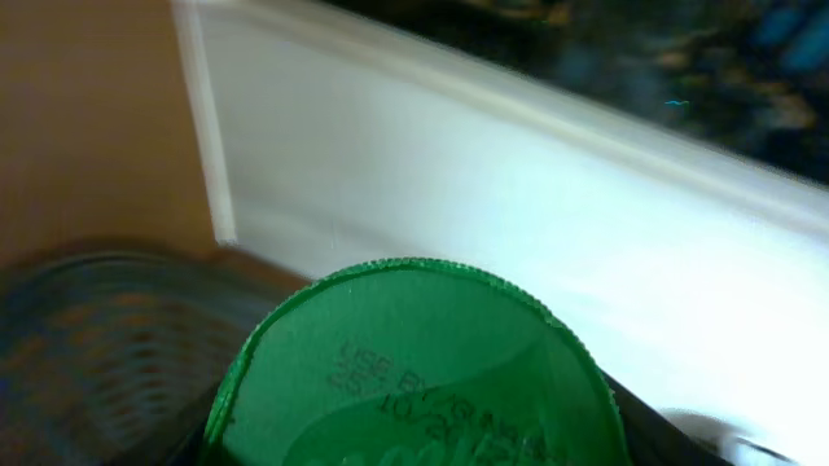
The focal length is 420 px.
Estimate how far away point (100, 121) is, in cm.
35.8
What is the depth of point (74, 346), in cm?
30.4
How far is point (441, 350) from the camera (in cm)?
6.8
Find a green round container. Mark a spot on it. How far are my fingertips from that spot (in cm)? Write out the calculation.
Where the fingertips would meet: pixel (411, 382), depth ≈ 9.5 cm
Green round container: pixel (417, 376), depth ≈ 6.6 cm
Ahead = object depth − fingertip depth = 6.6 − 9.5 = -2.9 cm
Right of the fingertips ≈ 0.1 cm
Down from the fingertips ≈ -1.1 cm
Total distance = √(ahead² + right² + down²) = √((-2.9)² + 0.1² + (-1.1)²) = 3.1 cm
